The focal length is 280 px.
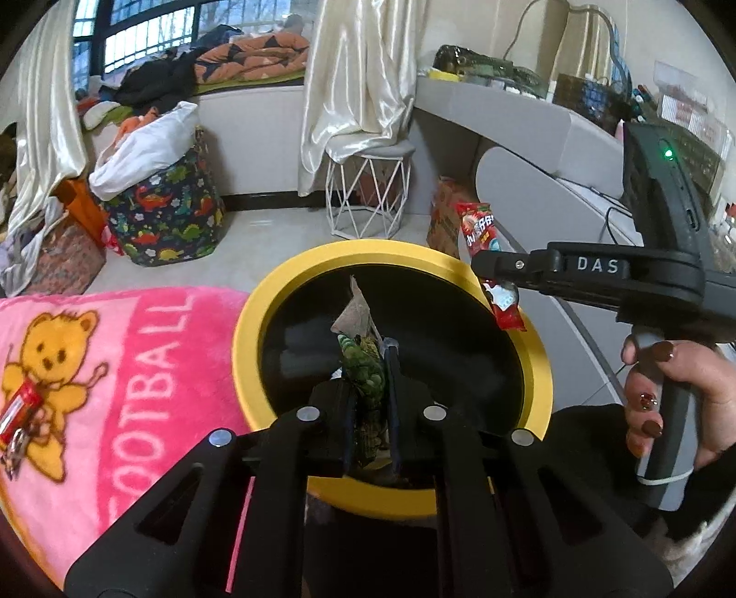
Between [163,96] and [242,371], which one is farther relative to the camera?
[163,96]

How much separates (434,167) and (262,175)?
860 mm

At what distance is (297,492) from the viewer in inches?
1.95

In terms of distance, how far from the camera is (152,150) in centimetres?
65.3

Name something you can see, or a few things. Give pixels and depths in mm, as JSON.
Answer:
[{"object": "dinosaur-print bag", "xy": [165, 221], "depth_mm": 836}, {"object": "pink bear blanket", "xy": [152, 368], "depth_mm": 190}, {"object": "green patterned wrapper", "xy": [366, 368], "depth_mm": 98}, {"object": "yellow-rimmed bin", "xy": [244, 341], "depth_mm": 191}]

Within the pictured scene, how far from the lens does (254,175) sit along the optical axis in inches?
48.59

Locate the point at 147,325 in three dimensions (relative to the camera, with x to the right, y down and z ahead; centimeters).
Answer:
(-21.8, 3.3, 21.8)

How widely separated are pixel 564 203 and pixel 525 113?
0.23 metres

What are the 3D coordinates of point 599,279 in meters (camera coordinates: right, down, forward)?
(0.096, -0.005, 0.089)

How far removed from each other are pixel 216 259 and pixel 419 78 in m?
1.15

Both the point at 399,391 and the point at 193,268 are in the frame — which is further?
the point at 193,268

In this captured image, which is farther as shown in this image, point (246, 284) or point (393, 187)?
point (393, 187)

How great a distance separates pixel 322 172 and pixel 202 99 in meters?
0.70

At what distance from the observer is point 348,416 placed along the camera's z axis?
8.1 centimetres

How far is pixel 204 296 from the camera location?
0.27 meters

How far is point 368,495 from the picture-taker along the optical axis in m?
0.13

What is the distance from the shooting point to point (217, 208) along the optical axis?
3.519 feet

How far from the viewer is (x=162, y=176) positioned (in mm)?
720
